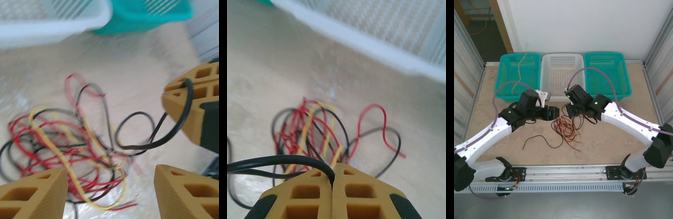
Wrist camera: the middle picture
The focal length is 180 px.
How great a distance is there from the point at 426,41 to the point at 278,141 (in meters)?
0.28

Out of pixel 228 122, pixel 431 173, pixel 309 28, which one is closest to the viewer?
pixel 431 173

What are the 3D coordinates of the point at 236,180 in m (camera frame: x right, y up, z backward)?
(-0.155, -0.110, -0.274)

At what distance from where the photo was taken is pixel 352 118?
0.28m

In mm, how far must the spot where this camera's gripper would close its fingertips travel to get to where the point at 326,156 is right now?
186

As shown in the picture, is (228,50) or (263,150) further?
(228,50)

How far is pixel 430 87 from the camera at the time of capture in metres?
0.29

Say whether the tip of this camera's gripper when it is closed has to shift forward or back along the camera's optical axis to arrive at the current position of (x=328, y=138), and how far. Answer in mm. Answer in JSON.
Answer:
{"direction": "forward", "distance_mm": 185}

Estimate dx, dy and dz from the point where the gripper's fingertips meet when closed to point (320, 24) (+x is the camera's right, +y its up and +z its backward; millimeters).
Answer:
(-16, 126, -101)

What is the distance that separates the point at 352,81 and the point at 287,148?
0.490ft

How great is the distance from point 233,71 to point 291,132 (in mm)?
148

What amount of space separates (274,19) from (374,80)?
0.680 ft

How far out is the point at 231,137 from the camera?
0.28 metres

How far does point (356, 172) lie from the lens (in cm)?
8.2

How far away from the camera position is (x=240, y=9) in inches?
12.56

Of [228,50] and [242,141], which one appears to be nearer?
[242,141]

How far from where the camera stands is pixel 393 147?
0.27m

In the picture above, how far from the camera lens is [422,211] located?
25.9 cm

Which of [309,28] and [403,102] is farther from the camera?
[309,28]

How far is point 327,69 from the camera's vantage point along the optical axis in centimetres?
29.6

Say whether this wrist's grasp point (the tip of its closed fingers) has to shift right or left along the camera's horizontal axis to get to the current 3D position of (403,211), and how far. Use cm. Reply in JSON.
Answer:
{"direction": "right", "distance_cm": 2.2}

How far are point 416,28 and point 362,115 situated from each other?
169 millimetres

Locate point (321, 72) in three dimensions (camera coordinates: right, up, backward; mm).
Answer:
(-25, 61, -296)

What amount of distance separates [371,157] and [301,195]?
0.699 ft

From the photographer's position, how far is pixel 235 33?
1.024 ft

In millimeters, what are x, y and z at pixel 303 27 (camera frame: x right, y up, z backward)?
(-58, 144, -310)

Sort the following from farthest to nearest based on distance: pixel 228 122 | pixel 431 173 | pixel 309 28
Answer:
pixel 309 28 > pixel 228 122 > pixel 431 173
